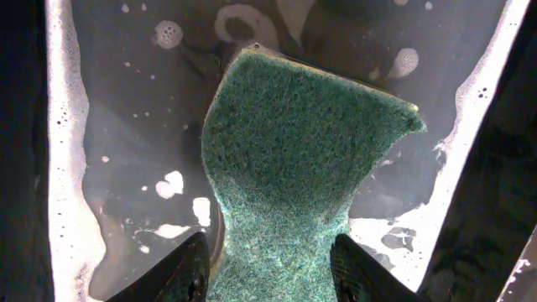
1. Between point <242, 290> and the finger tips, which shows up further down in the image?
Point <242, 290>.
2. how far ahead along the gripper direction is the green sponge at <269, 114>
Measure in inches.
0.7 in forward.
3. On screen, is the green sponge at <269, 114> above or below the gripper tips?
Above.
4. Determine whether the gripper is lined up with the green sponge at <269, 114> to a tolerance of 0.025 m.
No.
